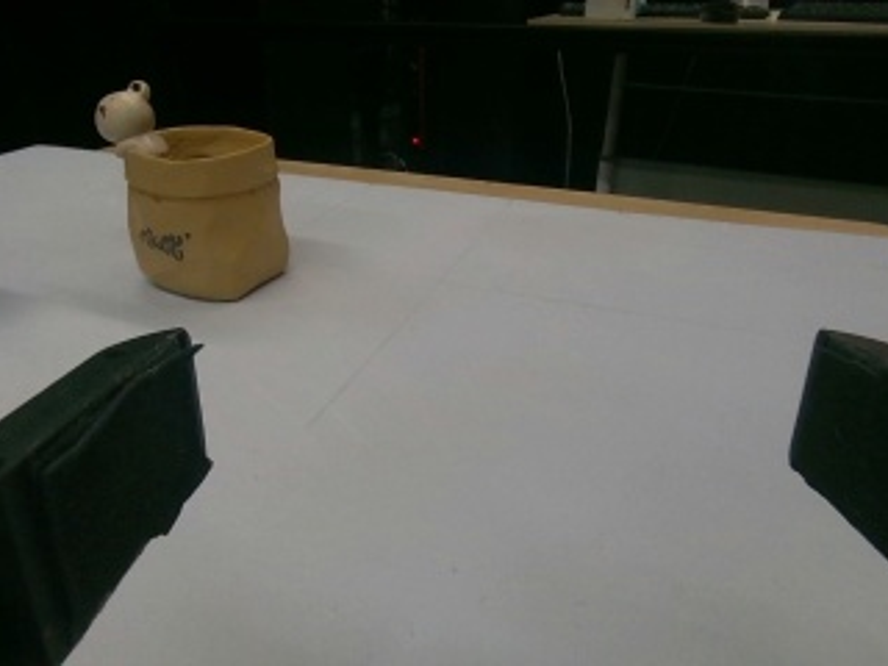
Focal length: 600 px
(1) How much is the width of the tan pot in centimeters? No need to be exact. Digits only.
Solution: 8
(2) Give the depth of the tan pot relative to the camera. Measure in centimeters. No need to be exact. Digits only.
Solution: 30
